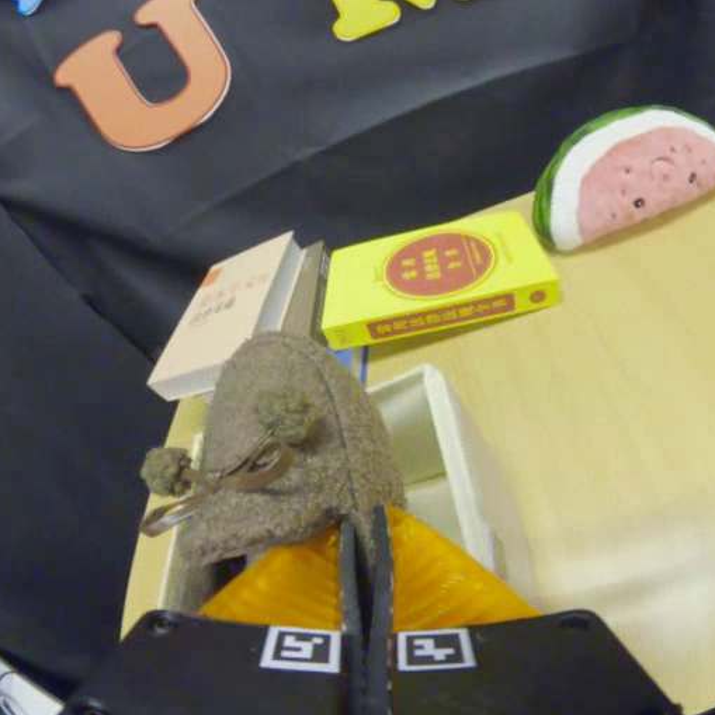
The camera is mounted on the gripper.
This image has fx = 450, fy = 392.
Operator: how long is the thing, the yellow book @ (x=448, y=276)
(a) 0.404 meters (b) 0.273 meters
Robot: (b)
Operator: How far back from the lens is the watermelon plush @ (x=642, y=159)?
(a) 0.210 meters (b) 0.458 meters (c) 2.172 meters (d) 0.997 meters
Robot: (b)
Operator: Measure how far the watermelon plush @ (x=642, y=159) and the yellow book @ (x=448, y=276) are from each other.
(a) 0.299 meters (b) 1.363 meters (c) 0.140 meters (d) 0.638 meters
Robot: (a)
